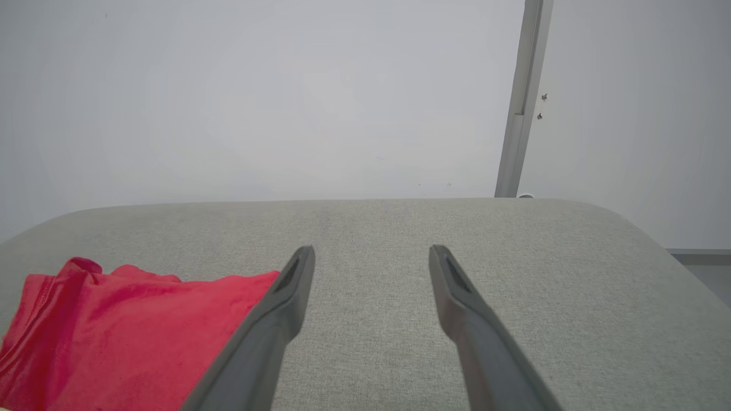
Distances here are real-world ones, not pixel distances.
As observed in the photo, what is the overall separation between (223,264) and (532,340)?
0.320m

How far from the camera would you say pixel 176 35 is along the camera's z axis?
0.513 meters

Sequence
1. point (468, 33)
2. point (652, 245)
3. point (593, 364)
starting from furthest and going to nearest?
1. point (468, 33)
2. point (652, 245)
3. point (593, 364)

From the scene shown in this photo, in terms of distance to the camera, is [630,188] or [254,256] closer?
[254,256]

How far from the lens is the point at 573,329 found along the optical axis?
0.226m

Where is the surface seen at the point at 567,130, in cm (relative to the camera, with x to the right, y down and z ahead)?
(43.3, -15.7, 59.1)

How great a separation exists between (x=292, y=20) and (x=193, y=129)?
1.029 ft

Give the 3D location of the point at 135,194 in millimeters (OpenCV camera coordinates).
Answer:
(-572, -24, 690)

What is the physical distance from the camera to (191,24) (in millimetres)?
504

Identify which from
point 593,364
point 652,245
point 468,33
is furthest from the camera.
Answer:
point 468,33

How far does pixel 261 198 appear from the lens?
67.7cm

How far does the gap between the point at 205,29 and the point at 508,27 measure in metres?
0.543

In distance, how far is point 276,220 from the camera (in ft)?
1.356

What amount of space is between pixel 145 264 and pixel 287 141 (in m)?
0.353

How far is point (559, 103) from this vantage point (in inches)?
22.35

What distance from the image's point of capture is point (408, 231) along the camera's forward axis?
14.32 inches

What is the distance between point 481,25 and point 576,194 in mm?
448

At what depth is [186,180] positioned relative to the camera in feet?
2.178

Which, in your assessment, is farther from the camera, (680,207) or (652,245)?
(680,207)

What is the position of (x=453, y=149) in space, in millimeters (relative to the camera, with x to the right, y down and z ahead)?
(187, -114, 593)

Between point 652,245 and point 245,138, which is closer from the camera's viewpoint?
point 652,245

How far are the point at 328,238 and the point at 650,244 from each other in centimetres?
39.0

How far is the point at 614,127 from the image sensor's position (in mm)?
580
